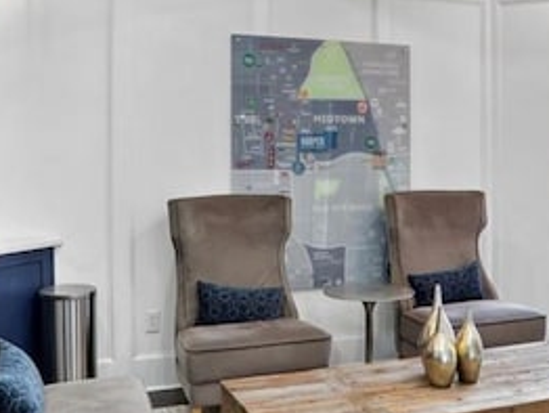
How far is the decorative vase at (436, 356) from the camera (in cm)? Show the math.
Edges: (441, 316), (445, 388)
Physical size ≈ 28.8 cm
Apparent size = √((445 - 441)² + (388 - 316)²) = 72 px
Focal length ≈ 750 px
Distance from the camera = focal length × physical size / apparent size = 750 × 28.8 / 72 = 300.0 cm
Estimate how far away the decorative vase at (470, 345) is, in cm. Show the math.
Edges: (470, 314), (470, 384)
Physical size ≈ 28.5 cm
Apparent size = 384 - 314 = 70 px
Distance from the camera = focal length × physical size / apparent size = 750 × 28.5 / 70 = 305.4 cm
